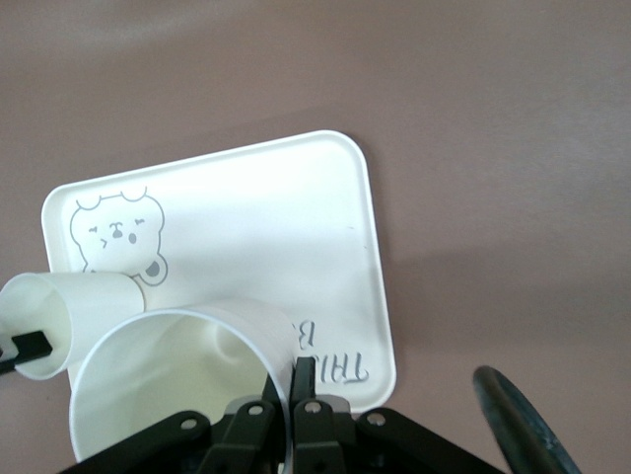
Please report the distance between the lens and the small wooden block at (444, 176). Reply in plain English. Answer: I can't find the small wooden block in this picture.
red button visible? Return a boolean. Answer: false
So how far away from us is the tray at (266, 227) in this picture? Reply in plain English. Answer: Approximately 0.317 metres.
